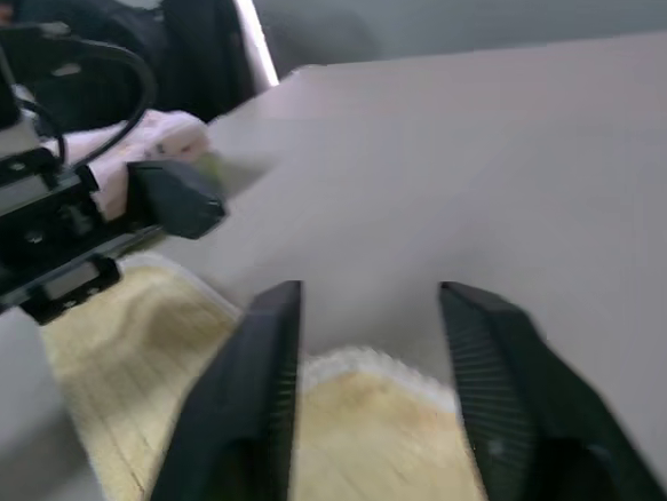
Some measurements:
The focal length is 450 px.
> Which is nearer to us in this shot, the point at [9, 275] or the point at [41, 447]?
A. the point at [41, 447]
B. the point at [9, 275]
B
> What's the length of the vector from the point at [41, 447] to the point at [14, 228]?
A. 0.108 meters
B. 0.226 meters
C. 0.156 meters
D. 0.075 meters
C
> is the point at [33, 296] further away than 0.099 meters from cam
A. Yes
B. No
A
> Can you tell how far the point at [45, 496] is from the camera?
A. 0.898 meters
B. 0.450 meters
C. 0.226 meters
C
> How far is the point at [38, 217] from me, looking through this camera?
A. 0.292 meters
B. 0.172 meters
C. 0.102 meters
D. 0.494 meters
B
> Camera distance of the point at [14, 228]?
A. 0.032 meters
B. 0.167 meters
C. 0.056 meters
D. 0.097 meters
B
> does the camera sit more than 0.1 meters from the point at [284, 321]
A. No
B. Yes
A
